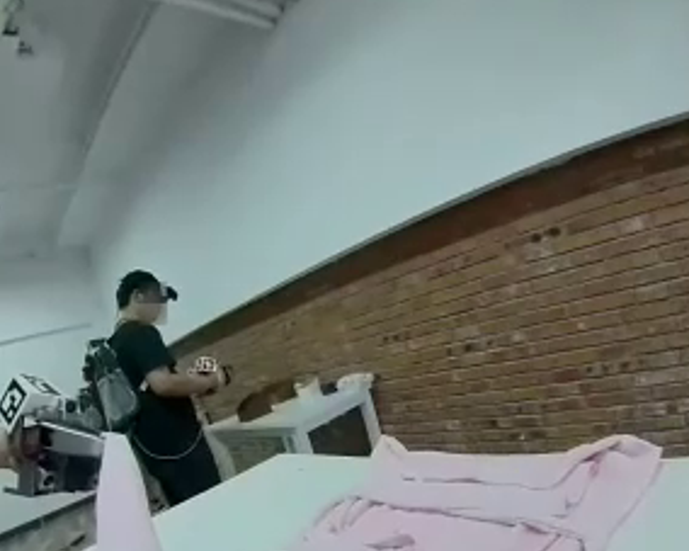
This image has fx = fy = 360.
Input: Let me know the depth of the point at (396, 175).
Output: Roughly 158.0 centimetres.
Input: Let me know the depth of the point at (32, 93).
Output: Roughly 182.0 centimetres.
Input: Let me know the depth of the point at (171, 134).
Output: Roughly 261.9 centimetres.
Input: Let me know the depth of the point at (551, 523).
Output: Roughly 32.3 centimetres.
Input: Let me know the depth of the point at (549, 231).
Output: Roughly 134.4 centimetres.
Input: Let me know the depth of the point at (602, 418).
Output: Roughly 120.1 centimetres.
